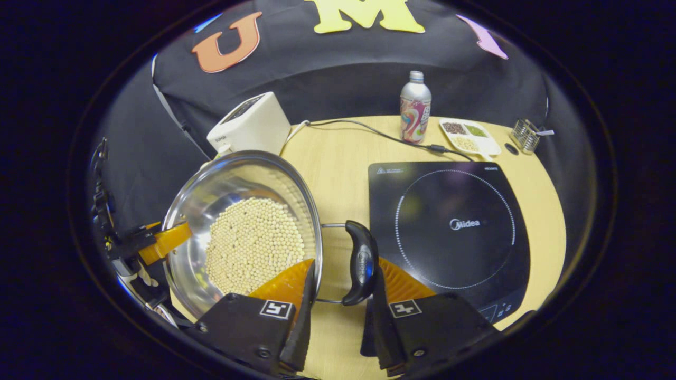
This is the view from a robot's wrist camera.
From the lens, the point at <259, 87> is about 17.4 inches away.
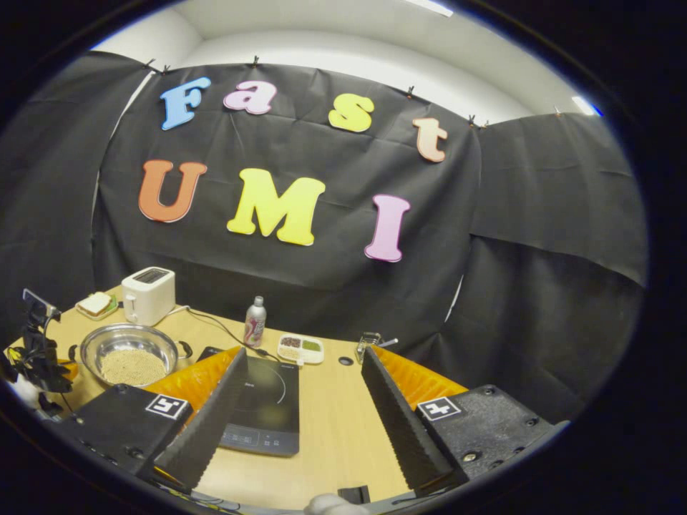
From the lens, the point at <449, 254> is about 40.4 inches away.
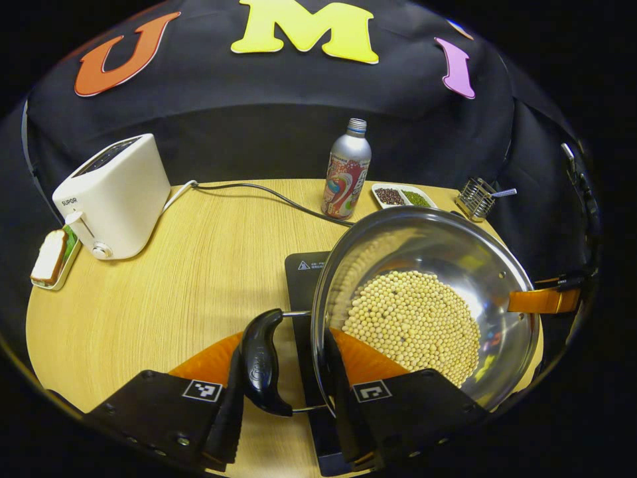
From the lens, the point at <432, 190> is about 20.0 inches away.
